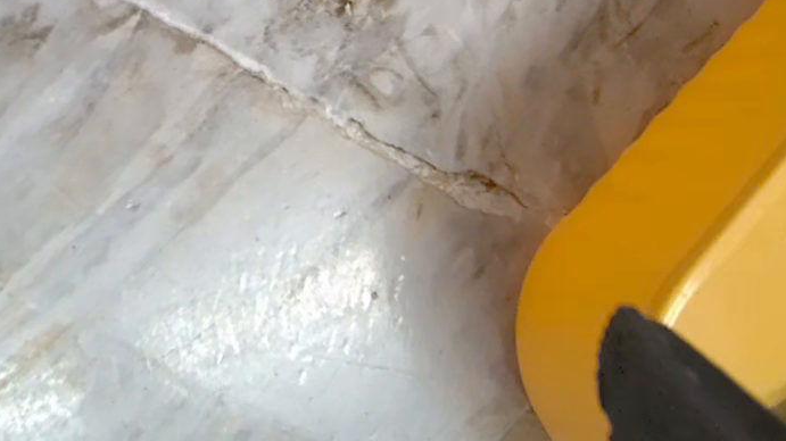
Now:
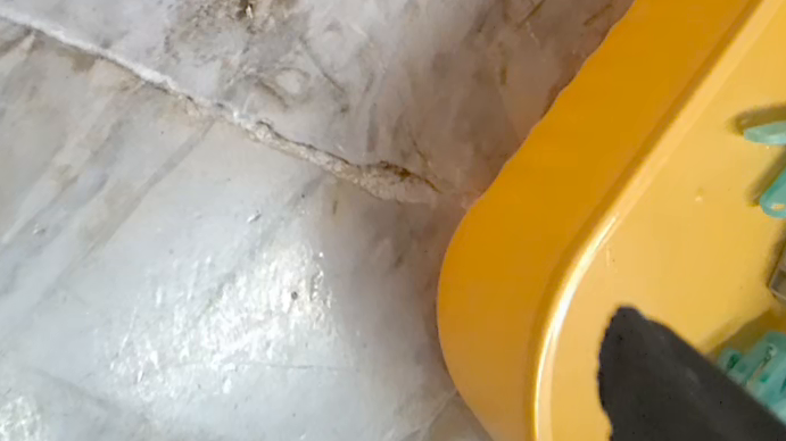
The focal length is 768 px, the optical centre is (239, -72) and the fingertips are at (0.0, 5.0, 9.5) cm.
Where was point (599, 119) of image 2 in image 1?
[693, 148]
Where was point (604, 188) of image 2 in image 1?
[706, 223]
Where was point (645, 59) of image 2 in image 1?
[746, 91]
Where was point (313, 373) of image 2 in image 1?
[388, 374]
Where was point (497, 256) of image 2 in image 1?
[580, 277]
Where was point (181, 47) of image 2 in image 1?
[279, 38]
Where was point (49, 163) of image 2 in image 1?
[146, 140]
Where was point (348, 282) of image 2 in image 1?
[428, 288]
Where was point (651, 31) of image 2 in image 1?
[753, 62]
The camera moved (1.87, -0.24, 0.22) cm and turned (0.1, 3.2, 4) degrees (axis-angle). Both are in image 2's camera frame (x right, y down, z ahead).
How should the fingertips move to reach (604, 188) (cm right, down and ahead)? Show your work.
Match in image 1: (706, 223)
Lens distortion: small
Corrected for the turn = (706, 223) rotated by (-0.1, -3.2, -4) degrees = (668, 184)
Shift in x = 668 − 604 = 64 px
Pixels from centre = 668 − 239 = 429 px
Depth = (focal length × move right − pixels from centre × move ahead) ÷ shift = (768 × 1.87 − 429 × 0.22) ÷ 64 = (1436.16 − 94.38) ÷ 64 = 1341.78 ÷ 64 = 21.0 cm
Right of the camera ≈ 10.1 cm
Down from the camera ≈ 6.7 cm
From the fingertips = (right, down, depth) − fingertips = (10.1, 6.7, 21.0) − (0.0, 5.0, 9.5) = (10.1, 1.7, 11.5) cm
Between the fingers? no
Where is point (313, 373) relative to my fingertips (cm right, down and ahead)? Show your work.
Match in image 1: (388, 374)
Lens distortion: small
Corrected for the turn = (388, 374) rotated by (-0.1, -3.2, -4) degrees = (374, 361)
Shift in x = 374 − 313 = 61 px
Pixels from centre = 374 − 239 = 135 px
Depth = (focal length × move right − pixels from centre × move ahead) ÷ shift = (768 × 1.87 − 135 × 0.22) ÷ 61 = (1436.16 − 29.7) ÷ 61 = 1406.46 ÷ 61 = 23.1 cm
Right of the camera ≈ 2.2 cm
Down from the camera ≈ 12.5 cm
From the fingertips = (right, down, depth) − fingertips = (2.2, 12.5, 23.1) − (0.0, 5.0, 9.5) = (2.2, 7.5, 13.6) cm
Between the fingers? no
